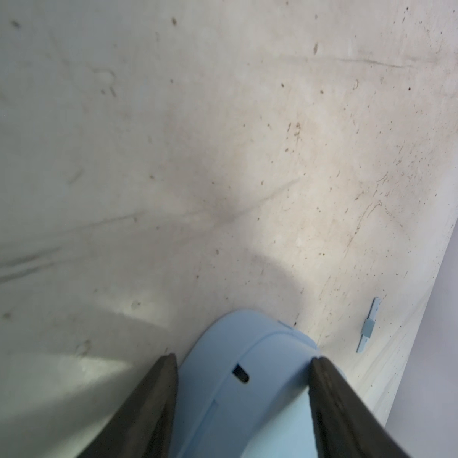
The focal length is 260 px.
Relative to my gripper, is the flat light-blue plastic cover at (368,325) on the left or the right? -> right
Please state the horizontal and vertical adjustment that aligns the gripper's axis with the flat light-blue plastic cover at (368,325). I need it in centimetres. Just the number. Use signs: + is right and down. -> (12.3, 11.4)
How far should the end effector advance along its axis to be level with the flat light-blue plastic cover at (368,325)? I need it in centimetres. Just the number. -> 12.7
